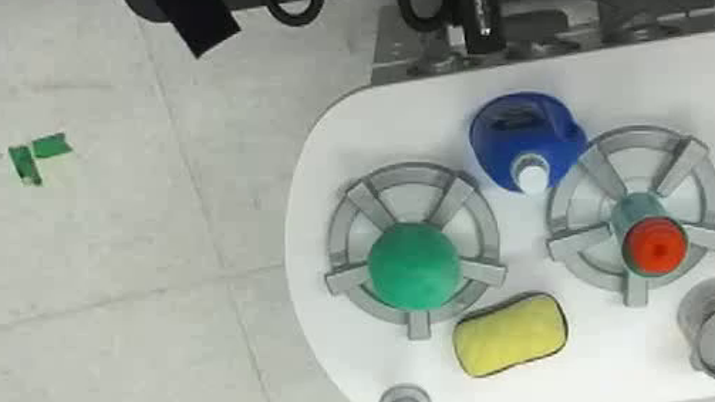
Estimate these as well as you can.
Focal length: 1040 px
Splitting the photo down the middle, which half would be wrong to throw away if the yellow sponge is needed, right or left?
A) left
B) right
B
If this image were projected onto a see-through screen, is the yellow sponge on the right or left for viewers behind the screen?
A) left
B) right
A
